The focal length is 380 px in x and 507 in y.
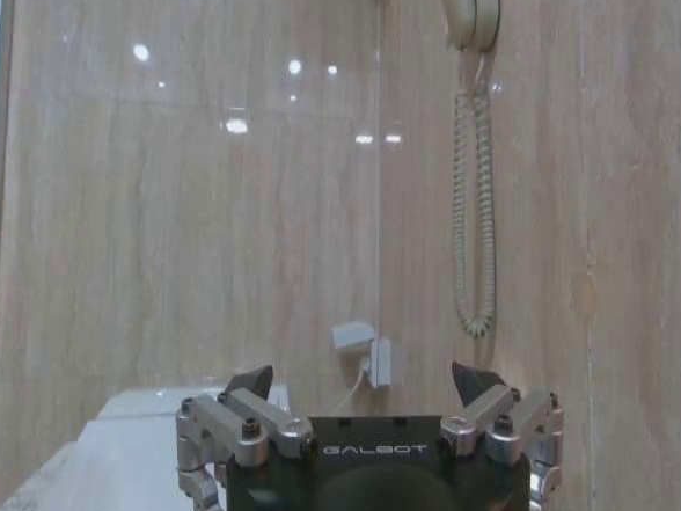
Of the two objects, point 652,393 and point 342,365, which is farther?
point 342,365

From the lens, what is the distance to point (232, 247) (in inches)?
42.42

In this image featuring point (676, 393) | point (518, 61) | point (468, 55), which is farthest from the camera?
point (468, 55)

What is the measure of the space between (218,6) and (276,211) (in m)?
0.486

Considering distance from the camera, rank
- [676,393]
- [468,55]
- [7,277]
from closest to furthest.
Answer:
[676,393] → [468,55] → [7,277]

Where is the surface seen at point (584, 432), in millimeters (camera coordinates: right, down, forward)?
(199, 109, 299)

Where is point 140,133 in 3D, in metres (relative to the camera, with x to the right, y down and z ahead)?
(-0.563, -0.256, 1.065)

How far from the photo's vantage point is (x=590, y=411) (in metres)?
0.294

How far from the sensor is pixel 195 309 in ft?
3.435

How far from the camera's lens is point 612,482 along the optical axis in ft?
0.886

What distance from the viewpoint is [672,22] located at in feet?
0.793

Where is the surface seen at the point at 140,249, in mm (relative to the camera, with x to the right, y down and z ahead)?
(-546, -12, 1031)

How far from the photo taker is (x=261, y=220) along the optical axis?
109.5cm

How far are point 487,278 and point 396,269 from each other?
0.474 meters

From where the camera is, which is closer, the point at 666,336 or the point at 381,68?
the point at 666,336

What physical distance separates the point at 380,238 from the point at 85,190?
2.689 feet

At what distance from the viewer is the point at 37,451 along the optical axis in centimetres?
92.6

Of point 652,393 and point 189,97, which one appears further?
point 189,97

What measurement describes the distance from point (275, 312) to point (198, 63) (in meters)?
0.585

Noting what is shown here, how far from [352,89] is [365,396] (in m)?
0.686

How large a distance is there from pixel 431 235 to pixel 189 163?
739mm

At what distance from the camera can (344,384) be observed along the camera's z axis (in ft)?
3.577

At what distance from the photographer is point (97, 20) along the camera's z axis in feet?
3.509
